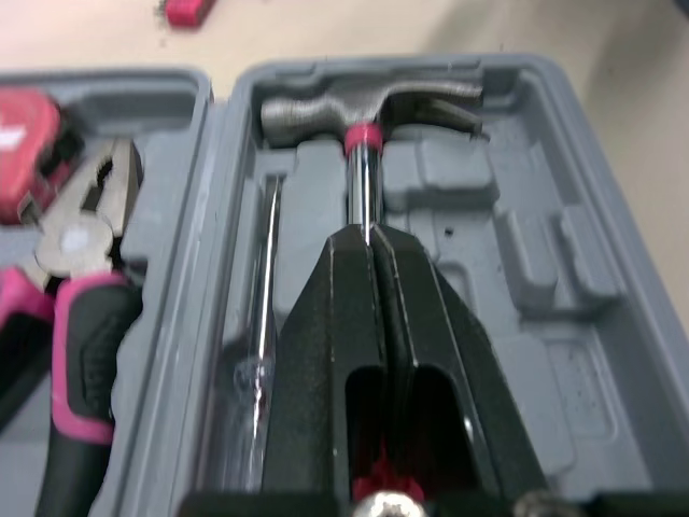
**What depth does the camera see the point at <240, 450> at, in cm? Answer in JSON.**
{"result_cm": 9.6}

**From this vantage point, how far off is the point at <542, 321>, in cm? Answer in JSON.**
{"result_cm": 11.3}

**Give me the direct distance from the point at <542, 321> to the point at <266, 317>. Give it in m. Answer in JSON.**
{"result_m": 0.074}

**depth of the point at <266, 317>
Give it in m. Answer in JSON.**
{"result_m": 0.108}

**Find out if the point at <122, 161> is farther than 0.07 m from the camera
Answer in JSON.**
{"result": true}

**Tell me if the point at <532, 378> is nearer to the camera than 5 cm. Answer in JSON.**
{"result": false}

